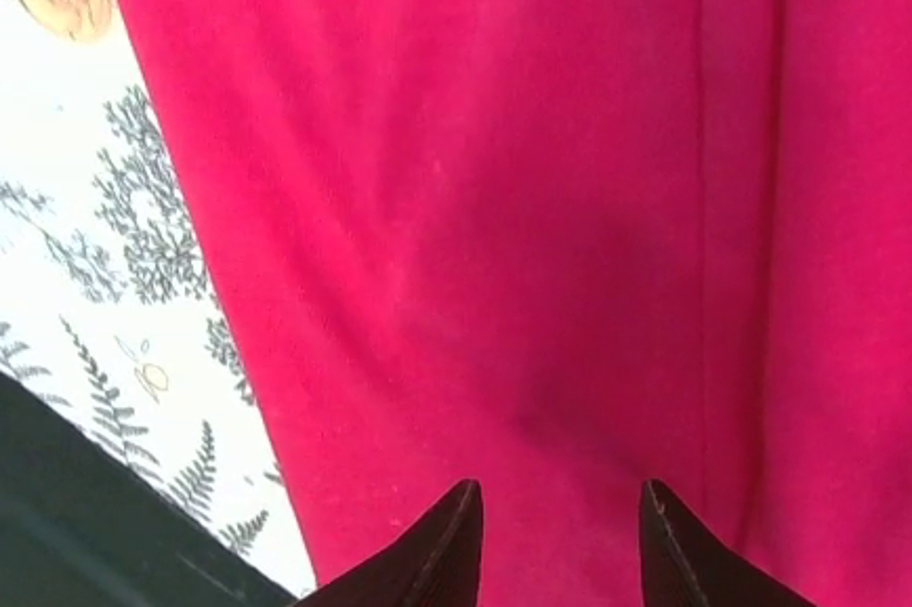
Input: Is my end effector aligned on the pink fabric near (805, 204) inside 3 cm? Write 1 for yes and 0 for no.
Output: 0
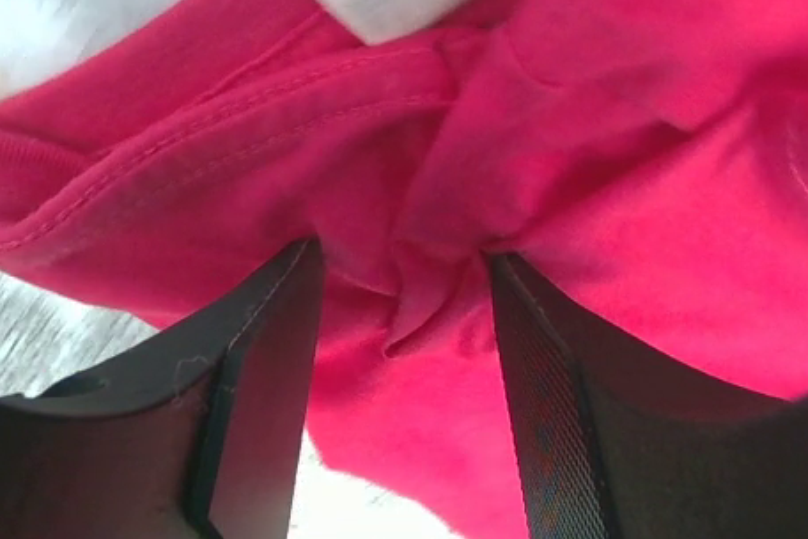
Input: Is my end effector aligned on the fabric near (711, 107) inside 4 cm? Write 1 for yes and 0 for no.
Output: 0
